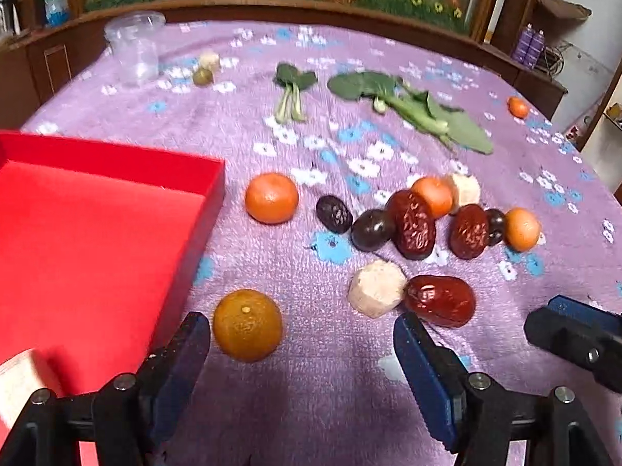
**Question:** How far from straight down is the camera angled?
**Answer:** 41°

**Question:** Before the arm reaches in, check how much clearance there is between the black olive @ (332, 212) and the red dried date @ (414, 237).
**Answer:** 2.6 cm

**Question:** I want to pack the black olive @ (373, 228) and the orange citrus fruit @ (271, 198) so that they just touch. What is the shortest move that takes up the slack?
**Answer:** 3.8 cm

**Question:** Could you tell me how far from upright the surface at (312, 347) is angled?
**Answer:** 90°

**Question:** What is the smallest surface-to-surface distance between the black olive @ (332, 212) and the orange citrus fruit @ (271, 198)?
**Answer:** 1.5 cm

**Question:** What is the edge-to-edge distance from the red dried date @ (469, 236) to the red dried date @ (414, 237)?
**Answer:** 2.1 cm

